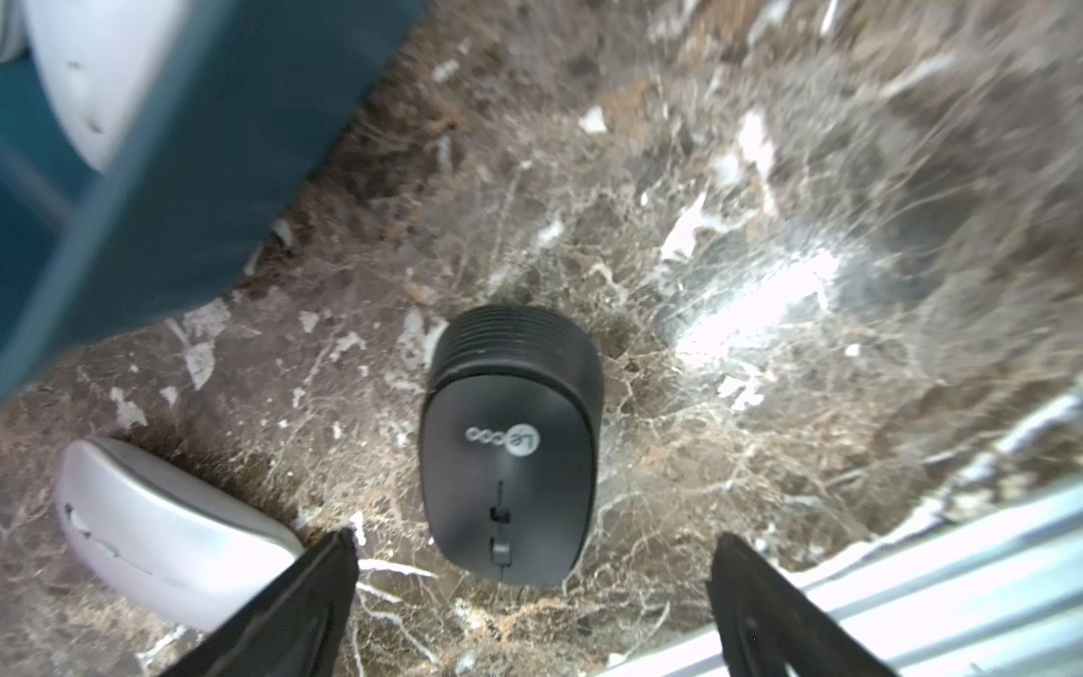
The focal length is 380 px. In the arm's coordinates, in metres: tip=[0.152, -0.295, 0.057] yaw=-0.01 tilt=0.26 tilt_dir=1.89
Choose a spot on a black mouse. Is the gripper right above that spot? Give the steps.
Black mouse: pixel (509, 446)
Where the gripper would land: (535, 502)
Gap right in the picture ~ -0.008 m
Gap up in the picture ~ 0.019 m
Picture right, in the arm's axes = (cos(yaw), sin(yaw)) = (cos(-0.01), sin(-0.01)) = (1.000, -0.010)
Picture up, in the arm's axes = (-sin(yaw), cos(yaw)) = (0.010, 1.000)
Move = gap right * picture right + gap up * picture up = -0.008 * (1.000, -0.010) + 0.019 * (0.010, 1.000) = (-0.008, 0.019) m
Target = tip + move = (0.152, -0.295) + (-0.008, 0.019) = (0.144, -0.276) m
Length of the move = sqrt((-0.008)**2 + 0.019**2) = 0.021 m
Lined up (within 0.02 m)? 0.021 >= 0.02, so no
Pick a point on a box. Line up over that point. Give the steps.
Box: pixel (193, 147)
Where the gripper would land: (535, 502)
Gap right in the picture ~ -0.063 m
Gap up in the picture ~ 0.087 m
Picture right, in the arm's axes = (cos(yaw), sin(yaw)) = (cos(-0.01), sin(-0.01)) = (1.000, -0.010)
Picture up, in the arm's axes = (-sin(yaw), cos(yaw)) = (0.010, 1.000)
Move = gap right * picture right + gap up * picture up = -0.063 * (1.000, -0.010) + 0.087 * (0.010, 1.000) = (-0.062, 0.088) m
Target = tip + move = (0.152, -0.295) + (-0.062, 0.088) = (0.090, -0.207) m
Length of the move = sqrt((-0.062)**2 + 0.088**2) = 0.108 m
Lined up to begin with (within 0.02 m)? 0.108 >= 0.02, so no
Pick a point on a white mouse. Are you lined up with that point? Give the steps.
White mouse: pixel (170, 528)
Where the gripper would land: (535, 502)
Gap right in the picture ~ -0.139 m
Gap up in the picture ~ -0.026 m
Picture right, in the arm's axes = (cos(yaw), sin(yaw)) = (cos(-0.01), sin(-0.01)) = (1.000, -0.010)
Picture up, in the arm's axes = (-sin(yaw), cos(yaw)) = (0.010, 1.000)
Move = gap right * picture right + gap up * picture up = -0.139 * (1.000, -0.010) + (-0.026) * (0.010, 1.000) = (-0.139, -0.025) m
Target = tip + move = (0.152, -0.295) + (-0.139, -0.025) = (0.013, -0.320) m
Length of the move = sqrt((-0.139)**2 + (-0.025)**2) = 0.141 m
Lined up (within 0.02 m)? 0.141 >= 0.02, so no
